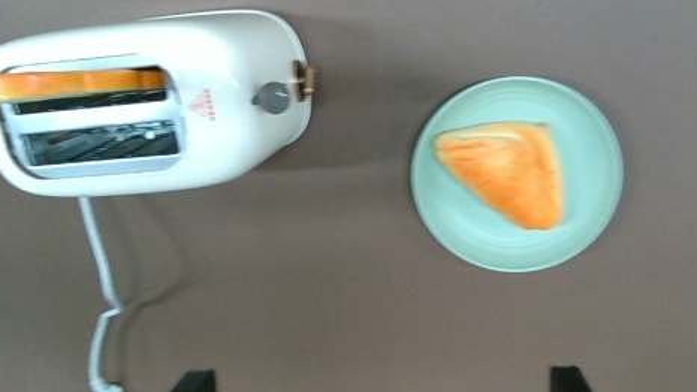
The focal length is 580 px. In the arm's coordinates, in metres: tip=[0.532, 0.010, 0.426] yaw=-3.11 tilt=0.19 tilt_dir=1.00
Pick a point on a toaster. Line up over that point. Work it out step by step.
Toaster: at (231, 103)
Going straight down, the gripper lands at: (463, 97)
Offset right in the image ≈ -0.162 m
Offset up in the image ≈ 0.023 m
Image right, in the arm's axes = (cos(yaw), sin(yaw)) = (cos(-3.11), sin(-3.11)) = (-1.000, -0.032)
Image up, in the arm's axes = (-sin(yaw), cos(yaw)) = (0.032, -1.000)
Move = offset right · image right + offset up · image up = -0.162 · (-1.000, -0.032) + 0.023 · (0.032, -1.000) = (0.163, -0.018) m
Target = tip + move = (0.532, 0.010) + (0.163, -0.018) = (0.695, -0.008) m
Distance to move = √(0.163² + (-0.018)²) = 0.164 m
Lined up already (within 0.02 m)? 0.164 ≥ 0.02, so no
